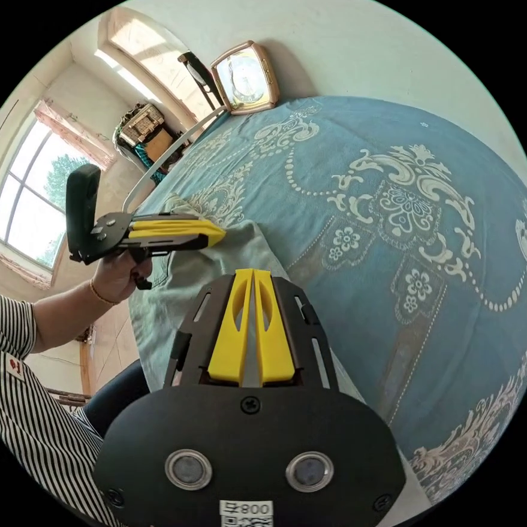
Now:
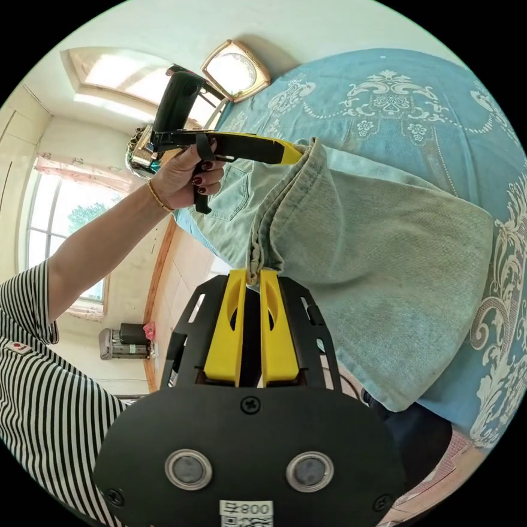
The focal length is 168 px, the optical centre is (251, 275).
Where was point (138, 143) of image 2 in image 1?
[131, 120]
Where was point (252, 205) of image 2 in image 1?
[169, 289]
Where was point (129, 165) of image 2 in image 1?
[115, 139]
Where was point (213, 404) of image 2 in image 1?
on the gripper
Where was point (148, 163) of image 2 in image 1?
[133, 144]
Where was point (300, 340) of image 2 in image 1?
on the gripper
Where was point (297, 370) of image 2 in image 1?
on the gripper
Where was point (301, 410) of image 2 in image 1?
on the gripper
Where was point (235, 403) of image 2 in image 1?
on the gripper
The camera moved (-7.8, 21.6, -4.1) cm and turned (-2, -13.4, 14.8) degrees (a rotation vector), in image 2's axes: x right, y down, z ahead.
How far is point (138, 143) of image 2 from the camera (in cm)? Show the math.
In image 1: (131, 120)
Lens distortion: too large to triangulate
Depth by eye ≈ 138.9 cm
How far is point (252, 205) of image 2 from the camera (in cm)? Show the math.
In image 1: (169, 289)
Lens distortion: too large to triangulate
Depth by eye ≈ 38.4 cm
